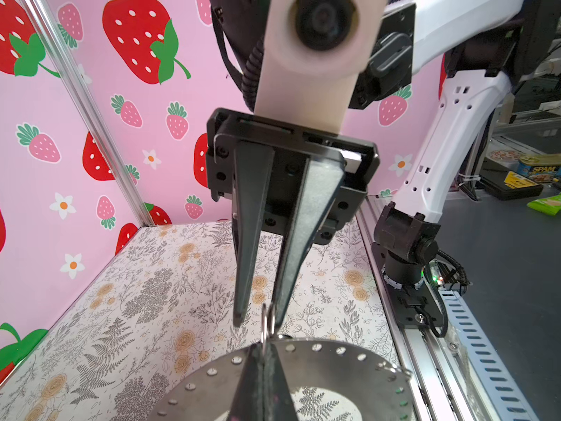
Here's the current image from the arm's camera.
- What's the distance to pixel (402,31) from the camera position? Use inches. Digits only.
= 8.6
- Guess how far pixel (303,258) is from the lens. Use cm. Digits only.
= 10.9
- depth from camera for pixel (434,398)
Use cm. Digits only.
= 32.2
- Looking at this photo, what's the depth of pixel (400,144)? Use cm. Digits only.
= 66.6
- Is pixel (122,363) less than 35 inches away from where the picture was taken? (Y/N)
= Y
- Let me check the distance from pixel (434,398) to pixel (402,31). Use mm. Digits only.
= 409
